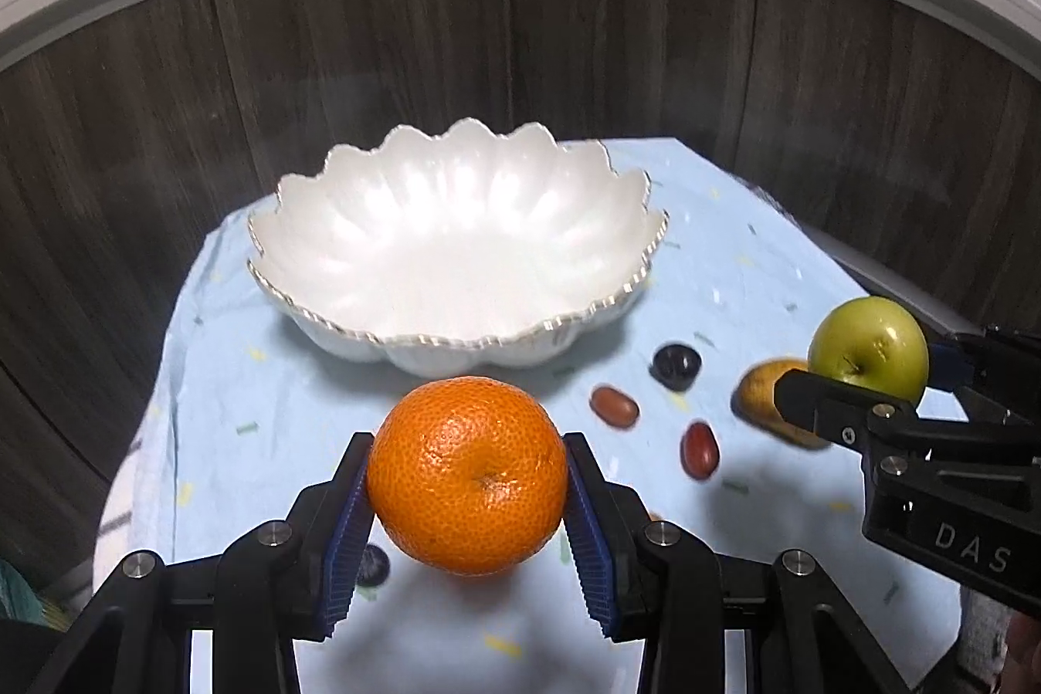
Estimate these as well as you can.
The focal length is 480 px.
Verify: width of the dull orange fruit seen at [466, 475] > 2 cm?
yes
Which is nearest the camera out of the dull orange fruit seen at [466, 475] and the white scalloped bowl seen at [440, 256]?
dull orange fruit
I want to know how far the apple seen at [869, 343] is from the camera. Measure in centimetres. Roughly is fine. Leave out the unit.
11
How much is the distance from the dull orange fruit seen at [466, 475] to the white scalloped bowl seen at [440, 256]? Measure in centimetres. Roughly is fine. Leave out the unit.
29
